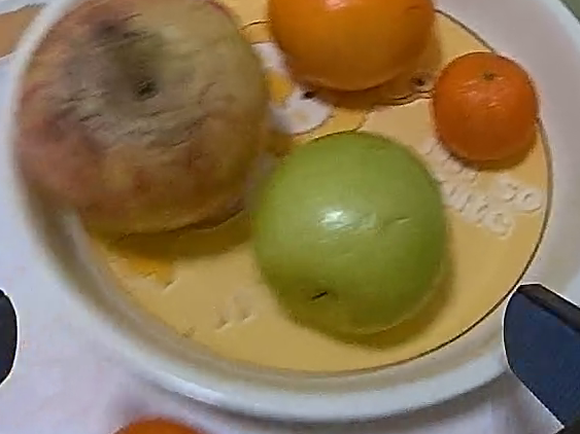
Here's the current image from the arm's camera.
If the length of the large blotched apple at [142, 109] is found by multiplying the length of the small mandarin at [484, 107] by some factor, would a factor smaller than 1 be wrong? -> Yes.
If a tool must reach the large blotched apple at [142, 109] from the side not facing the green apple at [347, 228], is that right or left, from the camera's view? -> Left.
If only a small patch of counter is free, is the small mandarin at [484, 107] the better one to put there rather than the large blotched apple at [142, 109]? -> Yes.
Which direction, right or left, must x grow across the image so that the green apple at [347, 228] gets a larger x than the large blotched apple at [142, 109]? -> Right.
